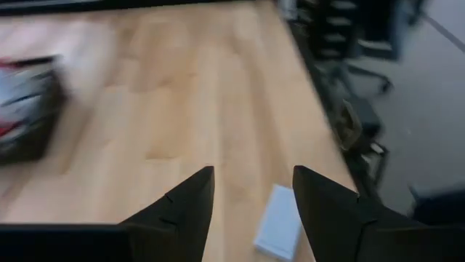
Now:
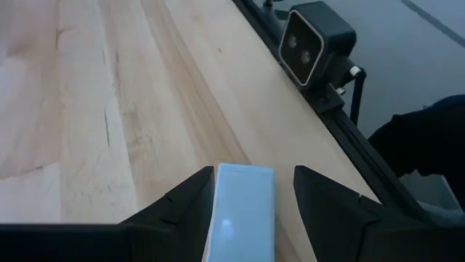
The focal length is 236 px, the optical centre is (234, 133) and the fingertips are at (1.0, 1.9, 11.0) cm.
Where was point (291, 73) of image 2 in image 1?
[339, 138]
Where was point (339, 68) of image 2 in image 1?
[366, 144]
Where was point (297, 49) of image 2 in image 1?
[343, 125]
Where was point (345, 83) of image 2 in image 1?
[371, 156]
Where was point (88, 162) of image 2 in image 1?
[195, 162]
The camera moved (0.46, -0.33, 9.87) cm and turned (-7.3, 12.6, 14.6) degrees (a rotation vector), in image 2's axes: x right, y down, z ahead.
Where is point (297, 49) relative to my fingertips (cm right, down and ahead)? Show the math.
Match in image 1: (343, 125)
Lens distortion: small
Corrected for the turn = (343, 125) rotated by (7.3, -12.6, -14.6) degrees = (278, 77)
Shift in y = 77 - 49 = 28 px
Pixels from centre = 77 - 133 = -56 px
Depth = (focal length × move down - pixels from centre × move ahead) / shift = (236 × (-0.33) - (-56) × 9.87) / 28 = (-77.88 - (-552.72)) / 28 = 474.84 / 28 = 17.0 cm
Right of the camera = (x - centre x) × depth / focal length = (297 - 234) × 17.0 / 236 = 4.5 cm
Down from the camera = (y - centre y) × depth / focal length = (49 - 133) × 17.0 / 236 = -6.1 cm
Offset = (right, down, depth) - fingertips = (4.5, -6.1, 17.0) - (1.0, 1.9, 11.0) = (3.5, -8.0, 6.0) cm
Between the fingers? no
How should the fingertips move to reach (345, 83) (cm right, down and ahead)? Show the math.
Match in image 1: (371, 156)
Lens distortion: small
Corrected for the turn = (371, 156) rotated by (7.3, -12.6, -14.6) degrees = (307, 99)
Shift in x = 307 - 345 = -38 px
Pixels from centre = 307 - 234 = 73 px
Depth = (focal length × move right - pixels from centre × move ahead) / shift = (236 × 0.46 - 73 × 9.87) / (-38) = (108.56 - 720.51) / (-38) = -611.95 / (-38) = 16.1 cm
Right of the camera = (x - centre x) × depth / focal length = (345 - 234) × 16.1 / 236 = 7.6 cm
Down from the camera = (y - centre y) × depth / focal length = (83 - 133) × 16.1 / 236 = -3.4 cm
Offset = (right, down, depth) - fingertips = (7.6, -3.4, 16.1) - (1.0, 1.9, 11.0) = (6.6, -5.3, 5.1) cm
Between the fingers? no
